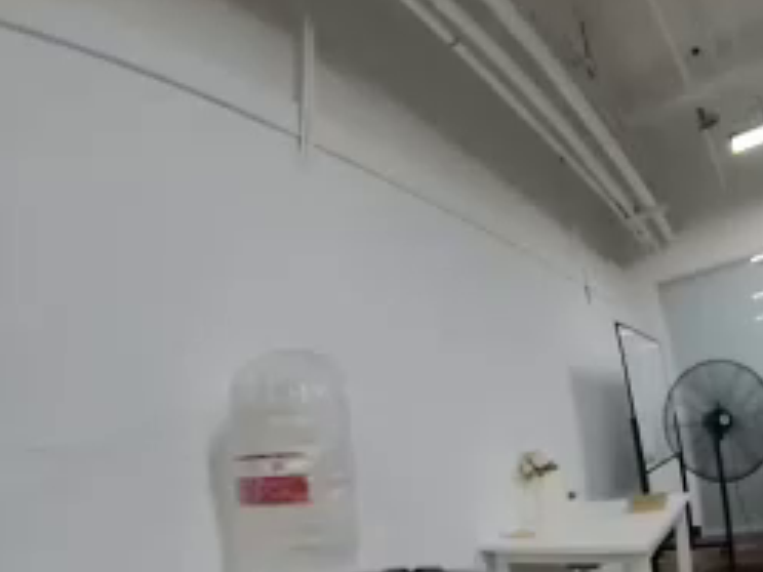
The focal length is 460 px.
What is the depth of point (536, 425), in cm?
211.7
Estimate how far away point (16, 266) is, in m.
0.748
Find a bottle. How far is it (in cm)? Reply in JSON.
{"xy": [296, 530], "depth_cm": 82.7}
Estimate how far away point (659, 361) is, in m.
3.271
